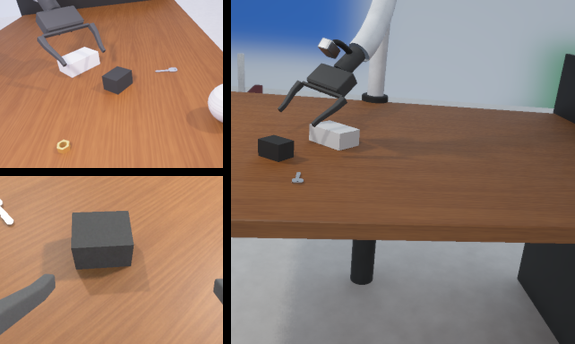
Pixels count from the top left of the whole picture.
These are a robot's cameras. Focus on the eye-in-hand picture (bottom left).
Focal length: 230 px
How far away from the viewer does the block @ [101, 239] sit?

21 cm

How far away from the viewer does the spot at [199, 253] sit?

24 cm

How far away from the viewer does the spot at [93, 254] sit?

21 cm

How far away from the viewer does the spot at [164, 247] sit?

24 cm

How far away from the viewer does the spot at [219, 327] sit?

20 cm

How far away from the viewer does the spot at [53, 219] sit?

27 cm

